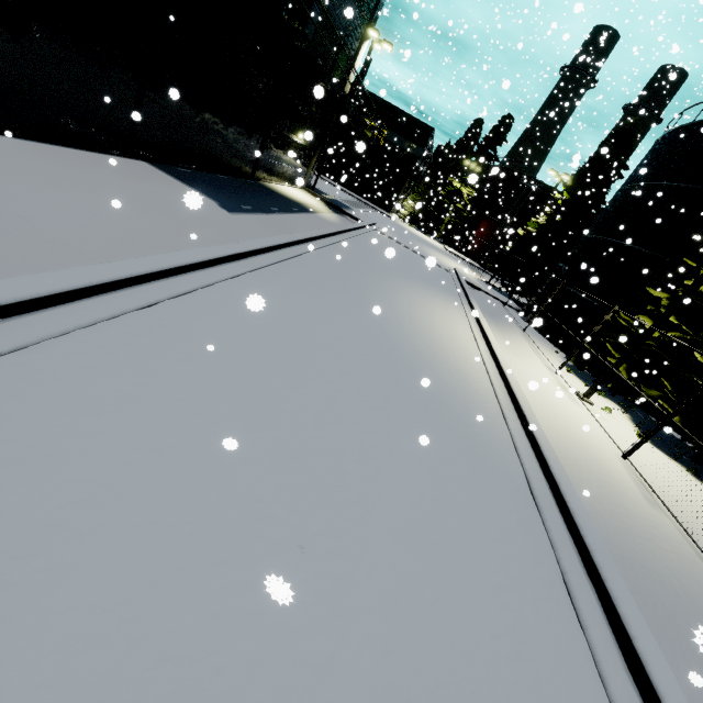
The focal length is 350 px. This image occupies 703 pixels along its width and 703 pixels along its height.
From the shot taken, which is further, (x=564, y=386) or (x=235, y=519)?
(x=564, y=386)

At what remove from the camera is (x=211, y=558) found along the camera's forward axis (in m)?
2.70

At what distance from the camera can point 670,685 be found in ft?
11.2

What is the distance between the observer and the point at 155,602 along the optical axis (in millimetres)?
2326

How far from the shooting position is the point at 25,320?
3.64 m

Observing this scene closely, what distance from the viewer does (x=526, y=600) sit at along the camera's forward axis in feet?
12.6

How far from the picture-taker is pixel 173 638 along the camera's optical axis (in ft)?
7.27

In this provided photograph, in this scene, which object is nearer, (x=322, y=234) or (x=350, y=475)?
(x=350, y=475)

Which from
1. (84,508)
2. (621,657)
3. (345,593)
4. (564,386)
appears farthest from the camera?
(564,386)

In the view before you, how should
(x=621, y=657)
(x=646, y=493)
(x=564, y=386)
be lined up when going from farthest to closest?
(x=564, y=386)
(x=646, y=493)
(x=621, y=657)

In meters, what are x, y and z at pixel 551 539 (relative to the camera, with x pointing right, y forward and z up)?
(2.77, 4.86, -2.61)

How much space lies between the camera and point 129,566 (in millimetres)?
2414

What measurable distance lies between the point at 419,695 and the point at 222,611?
1.59 meters

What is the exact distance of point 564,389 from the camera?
12.4 m

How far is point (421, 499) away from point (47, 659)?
3.52 meters

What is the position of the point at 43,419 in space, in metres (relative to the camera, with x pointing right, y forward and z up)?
(-2.60, 2.96, -0.57)

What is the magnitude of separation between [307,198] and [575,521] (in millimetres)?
21540

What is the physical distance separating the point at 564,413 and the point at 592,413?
7.15 ft

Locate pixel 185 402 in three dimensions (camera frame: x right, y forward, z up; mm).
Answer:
(-1825, 3855, -560)

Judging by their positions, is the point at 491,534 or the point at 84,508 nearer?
the point at 84,508

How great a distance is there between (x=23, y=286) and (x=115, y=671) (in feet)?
12.1

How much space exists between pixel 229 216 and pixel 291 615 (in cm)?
1090

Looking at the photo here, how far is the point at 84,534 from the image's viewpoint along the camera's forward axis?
2.45m
